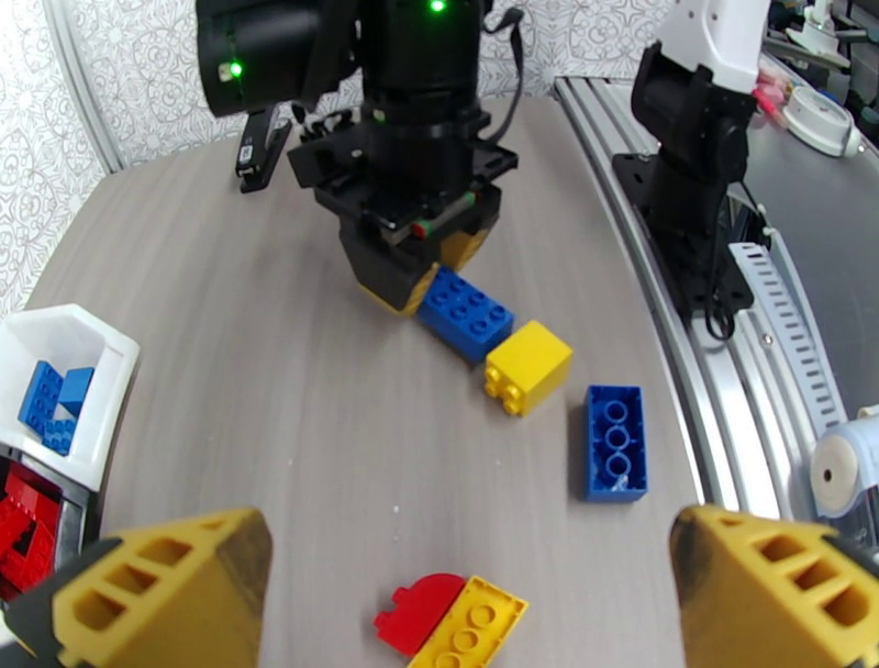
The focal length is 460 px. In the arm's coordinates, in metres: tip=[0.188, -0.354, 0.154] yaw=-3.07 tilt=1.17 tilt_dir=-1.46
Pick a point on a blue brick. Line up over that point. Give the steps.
Blue brick: at (456, 311)
Spot straight below the gripper: (488, 593)
Gap right in the picture: about -0.015 m
Gap up in the picture: about 0.158 m
Picture right, in the arm's axes = (cos(yaw), sin(yaw)) = (cos(-3.07), sin(-3.07)) = (-0.997, -0.072)
Picture up, in the arm's axes = (-sin(yaw), cos(yaw)) = (0.072, -0.997)
Move = gap right * picture right + gap up * picture up = -0.015 * (-0.997, -0.072) + 0.158 * (0.072, -0.997) = (0.026, -0.156) m
Goal = tip + move = (0.188, -0.354) + (0.026, -0.156) = (0.214, -0.510) m
Distance to move = sqrt(0.026^2 + (-0.156)^2) = 0.158 m
Lined up before moving (within 0.02 m)? 0.158 >= 0.02, so no
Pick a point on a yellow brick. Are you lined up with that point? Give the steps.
Yellow brick: at (526, 367)
Spot straight below the gripper: (488, 593)
Gap right in the picture: about 0.025 m
Gap up in the picture: about 0.119 m
Picture right, in the arm's axes = (cos(yaw), sin(yaw)) = (cos(-3.07), sin(-3.07)) = (-0.997, -0.072)
Picture up, in the arm's axes = (-sin(yaw), cos(yaw)) = (0.072, -0.997)
Move = gap right * picture right + gap up * picture up = 0.025 * (-0.997, -0.072) + 0.119 * (0.072, -0.997) = (-0.016, -0.120) m
Goal = tip + move = (0.188, -0.354) + (-0.016, -0.120) = (0.172, -0.474) m
Distance to move = sqrt((-0.016)^2 + (-0.120)^2) = 0.121 m
Lined up (within 0.02 m)? 0.121 >= 0.02, so no
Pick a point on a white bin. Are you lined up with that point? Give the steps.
White bin: at (89, 340)
Spot straight below the gripper: (488, 593)
Gap right in the picture: about -0.298 m
Gap up in the picture: about 0.132 m
Picture right, in the arm's axes = (cos(yaw), sin(yaw)) = (cos(-3.07), sin(-3.07)) = (-0.997, -0.072)
Picture up, in the arm's axes = (-sin(yaw), cos(yaw)) = (0.072, -0.997)
Move = gap right * picture right + gap up * picture up = -0.298 * (-0.997, -0.072) + 0.132 * (0.072, -0.997) = (0.307, -0.110) m
Goal = tip + move = (0.188, -0.354) + (0.307, -0.110) = (0.495, -0.464) m
Distance to move = sqrt(0.307^2 + (-0.110)^2) = 0.326 m
Lined up (within 0.02 m)? 0.326 >= 0.02, so no
